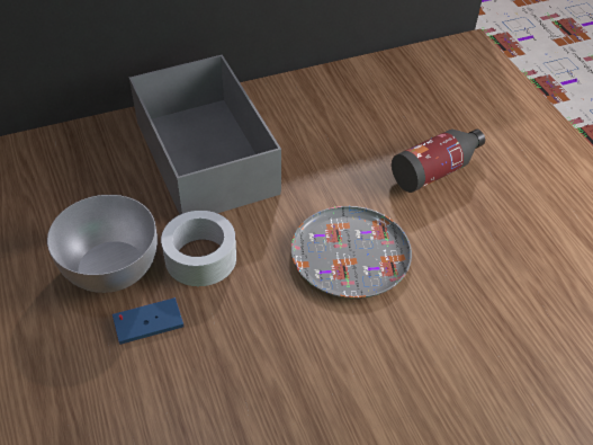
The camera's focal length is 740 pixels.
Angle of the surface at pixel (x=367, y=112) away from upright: 90 degrees
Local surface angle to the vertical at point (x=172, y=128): 90 degrees
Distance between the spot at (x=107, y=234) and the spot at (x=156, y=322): 0.184 metres
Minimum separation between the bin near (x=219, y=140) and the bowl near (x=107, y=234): 0.060 metres
